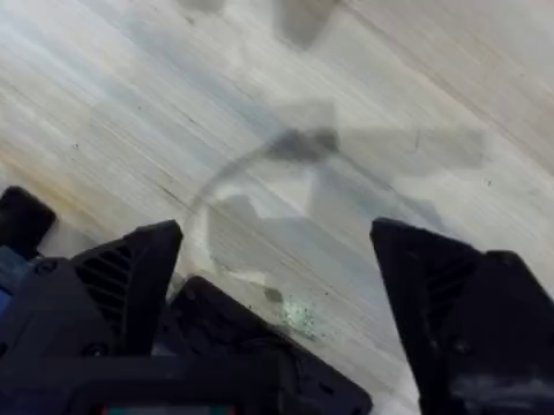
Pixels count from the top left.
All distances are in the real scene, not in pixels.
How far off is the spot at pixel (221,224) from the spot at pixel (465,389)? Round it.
I get 28 centimetres.
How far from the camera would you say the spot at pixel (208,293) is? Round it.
Approximately 36 centimetres.
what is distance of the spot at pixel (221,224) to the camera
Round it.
It's about 36 centimetres away.
